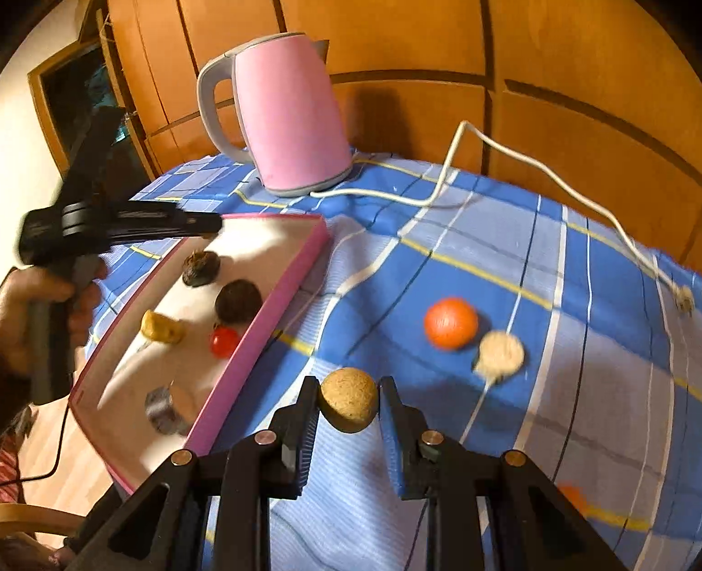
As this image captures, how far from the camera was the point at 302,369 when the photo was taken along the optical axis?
195 mm

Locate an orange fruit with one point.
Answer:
(450,323)

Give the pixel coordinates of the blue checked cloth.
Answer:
[581, 401]

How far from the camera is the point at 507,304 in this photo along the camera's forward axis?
8.48 inches

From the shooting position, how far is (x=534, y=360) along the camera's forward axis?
0.580 feet

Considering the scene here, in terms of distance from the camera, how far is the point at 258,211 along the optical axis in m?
0.38

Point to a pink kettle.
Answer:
(294, 115)

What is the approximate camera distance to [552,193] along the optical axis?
1.071 ft

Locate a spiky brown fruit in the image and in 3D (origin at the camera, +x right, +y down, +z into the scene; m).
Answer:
(198, 267), at (-0.162, -0.022, 0.268)

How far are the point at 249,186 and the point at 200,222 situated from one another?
0.808ft

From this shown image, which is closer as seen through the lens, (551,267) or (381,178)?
(551,267)

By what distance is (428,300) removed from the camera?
0.23 metres

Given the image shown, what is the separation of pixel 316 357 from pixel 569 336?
0.697 feet

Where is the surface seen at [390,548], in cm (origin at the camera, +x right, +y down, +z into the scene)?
(2.2, 13.8, 9.8)

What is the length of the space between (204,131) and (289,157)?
645 millimetres

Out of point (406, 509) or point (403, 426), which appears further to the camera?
point (406, 509)

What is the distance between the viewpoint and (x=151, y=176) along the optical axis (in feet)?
4.93

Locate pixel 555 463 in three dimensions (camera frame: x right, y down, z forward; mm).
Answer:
(139, 114, 120)

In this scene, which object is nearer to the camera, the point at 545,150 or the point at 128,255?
the point at 545,150

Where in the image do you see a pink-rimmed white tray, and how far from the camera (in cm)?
(280,301), 22.4 cm

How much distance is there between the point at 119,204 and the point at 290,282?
0.15 metres

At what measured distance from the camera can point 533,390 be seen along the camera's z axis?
0.527 feet
